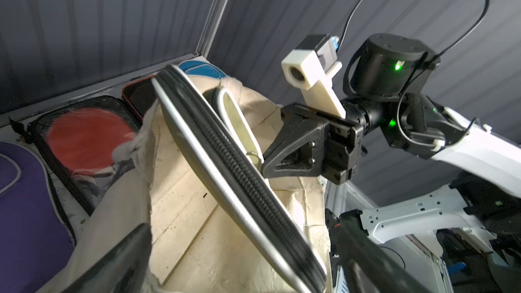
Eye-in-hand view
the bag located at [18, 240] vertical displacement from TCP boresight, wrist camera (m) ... down: 0.206
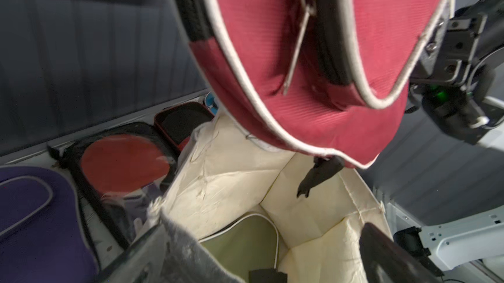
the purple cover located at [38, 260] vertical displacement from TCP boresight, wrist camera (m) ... down: 0.212
